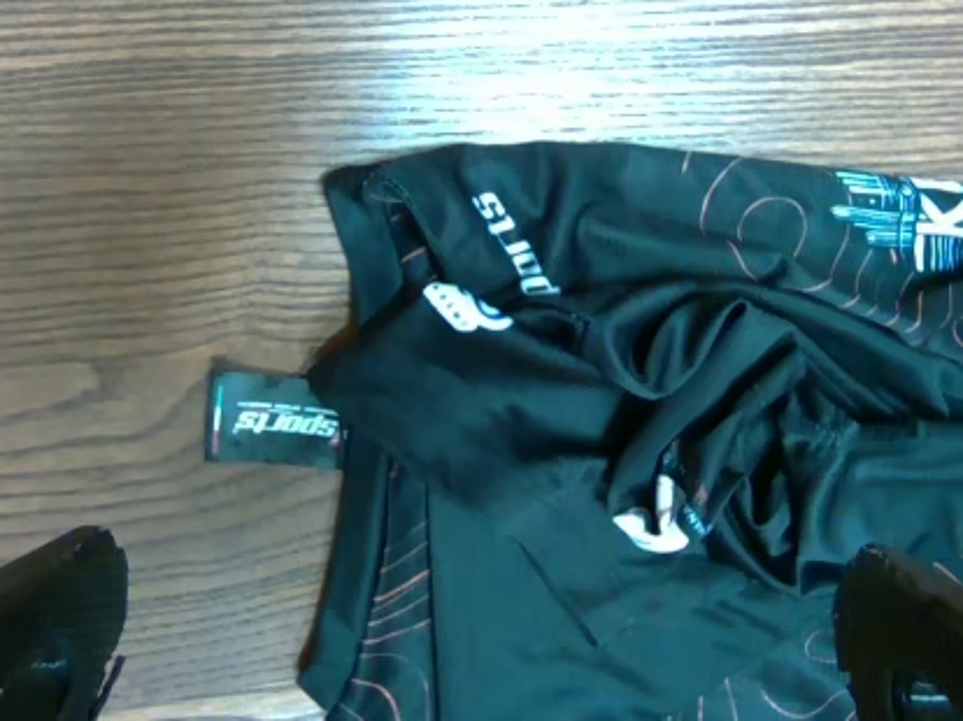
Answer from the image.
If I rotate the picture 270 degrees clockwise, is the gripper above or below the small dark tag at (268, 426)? above
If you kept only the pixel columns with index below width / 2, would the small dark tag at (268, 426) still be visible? yes
